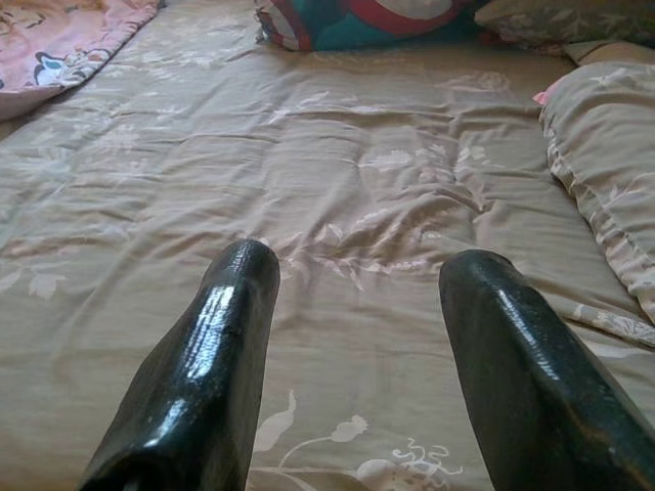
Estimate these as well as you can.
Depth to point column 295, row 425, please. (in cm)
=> About 31 cm from the camera.
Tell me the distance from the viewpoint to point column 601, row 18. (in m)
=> About 0.75 m from the camera.
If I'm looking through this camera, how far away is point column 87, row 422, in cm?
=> Maybe 31 cm.
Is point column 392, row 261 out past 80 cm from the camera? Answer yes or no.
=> No.
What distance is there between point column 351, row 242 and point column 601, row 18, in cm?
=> My estimate is 71 cm.
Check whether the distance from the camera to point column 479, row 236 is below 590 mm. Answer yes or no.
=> Yes.
